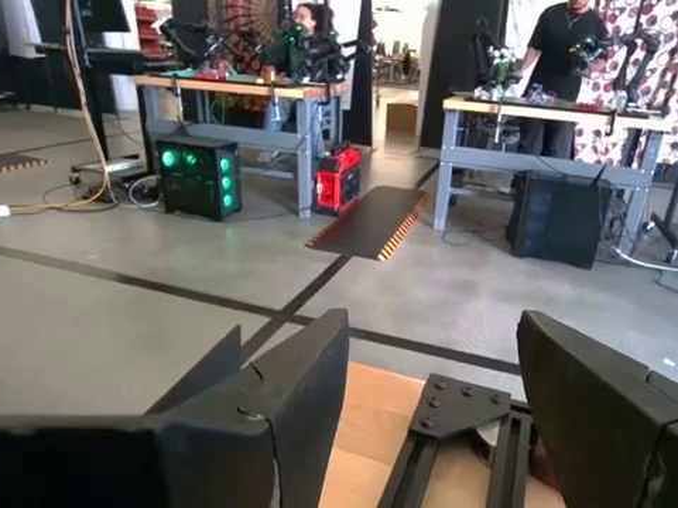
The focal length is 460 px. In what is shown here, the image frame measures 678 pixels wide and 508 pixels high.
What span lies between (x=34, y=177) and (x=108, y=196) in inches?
33.48

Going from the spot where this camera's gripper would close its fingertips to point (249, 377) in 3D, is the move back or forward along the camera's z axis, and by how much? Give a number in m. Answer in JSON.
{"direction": "back", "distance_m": 0.032}

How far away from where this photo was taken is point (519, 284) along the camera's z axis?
231.0 centimetres

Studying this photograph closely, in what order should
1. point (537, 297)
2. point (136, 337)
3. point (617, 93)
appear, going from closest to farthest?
1. point (136, 337)
2. point (537, 297)
3. point (617, 93)

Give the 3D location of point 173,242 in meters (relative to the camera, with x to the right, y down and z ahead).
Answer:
(-0.940, -0.068, 2.734)

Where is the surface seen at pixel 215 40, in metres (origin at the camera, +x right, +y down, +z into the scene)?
(-0.810, -1.422, 3.140)

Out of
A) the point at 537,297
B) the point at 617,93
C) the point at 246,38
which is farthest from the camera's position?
the point at 246,38

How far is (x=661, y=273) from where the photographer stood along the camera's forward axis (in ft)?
8.089

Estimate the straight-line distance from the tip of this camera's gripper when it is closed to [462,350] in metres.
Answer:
1.778

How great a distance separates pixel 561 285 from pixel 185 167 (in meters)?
2.356

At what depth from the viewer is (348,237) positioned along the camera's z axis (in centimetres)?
282.8

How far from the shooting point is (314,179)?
3121 millimetres

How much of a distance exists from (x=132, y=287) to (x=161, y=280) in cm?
13.1

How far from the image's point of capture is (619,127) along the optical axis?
2.341 metres

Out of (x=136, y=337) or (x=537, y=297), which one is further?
(x=537, y=297)

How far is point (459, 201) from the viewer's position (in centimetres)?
351.6

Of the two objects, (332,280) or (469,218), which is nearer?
(332,280)

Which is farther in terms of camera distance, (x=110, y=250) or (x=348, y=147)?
(x=348, y=147)

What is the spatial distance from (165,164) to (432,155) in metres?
2.851

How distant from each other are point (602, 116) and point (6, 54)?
6.401 meters

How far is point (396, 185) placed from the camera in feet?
12.739

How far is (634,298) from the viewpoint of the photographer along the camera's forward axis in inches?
86.40

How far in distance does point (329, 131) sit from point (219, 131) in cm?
76.0

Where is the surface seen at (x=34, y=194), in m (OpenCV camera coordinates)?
(-2.098, -0.416, 3.401)

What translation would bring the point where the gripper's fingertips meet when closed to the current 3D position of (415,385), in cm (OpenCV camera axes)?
(3.4, 7.6, 22.0)

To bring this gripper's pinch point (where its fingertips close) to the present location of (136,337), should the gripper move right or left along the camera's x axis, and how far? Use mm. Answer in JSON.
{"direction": "left", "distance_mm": 805}

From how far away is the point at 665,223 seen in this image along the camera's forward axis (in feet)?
8.733
